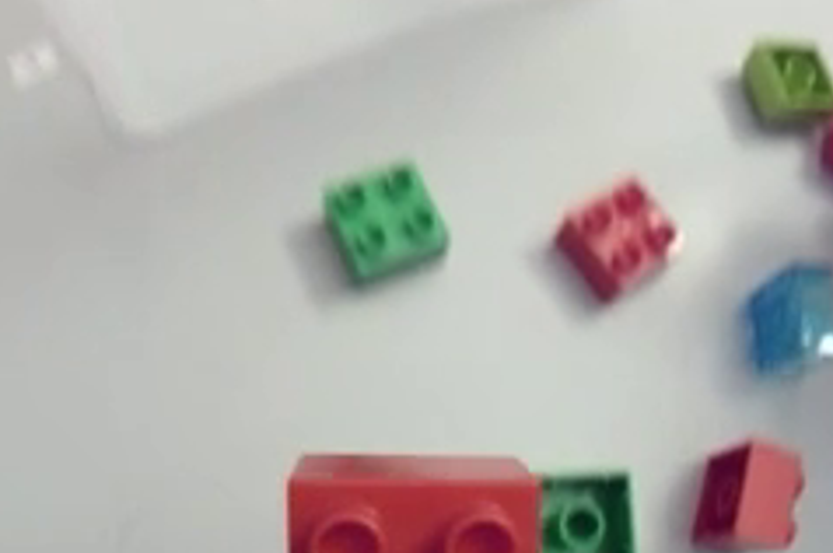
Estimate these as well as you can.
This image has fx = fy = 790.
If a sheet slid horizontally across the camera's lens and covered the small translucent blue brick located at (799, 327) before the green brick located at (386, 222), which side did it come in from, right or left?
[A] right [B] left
[A]

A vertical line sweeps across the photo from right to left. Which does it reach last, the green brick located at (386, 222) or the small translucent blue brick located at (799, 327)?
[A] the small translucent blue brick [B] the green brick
[B]

